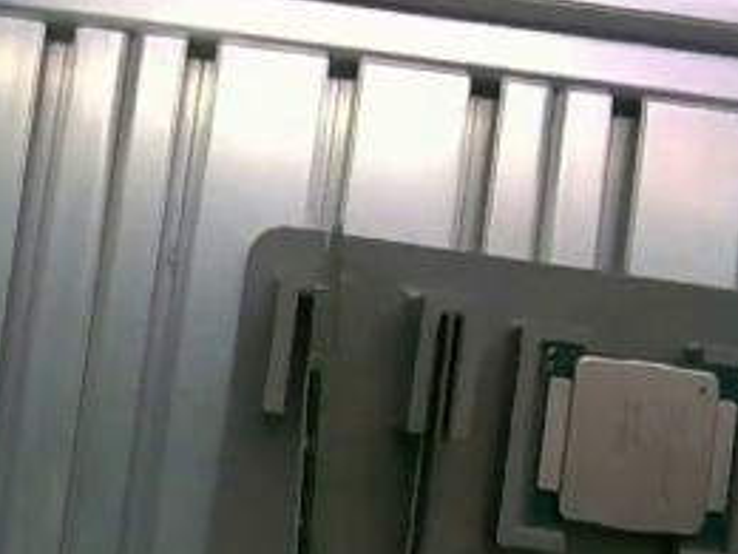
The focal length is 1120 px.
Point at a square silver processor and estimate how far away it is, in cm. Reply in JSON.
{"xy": [645, 416], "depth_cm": 28.2}
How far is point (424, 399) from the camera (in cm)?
27.4
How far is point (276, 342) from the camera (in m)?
0.276
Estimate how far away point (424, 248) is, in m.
0.299
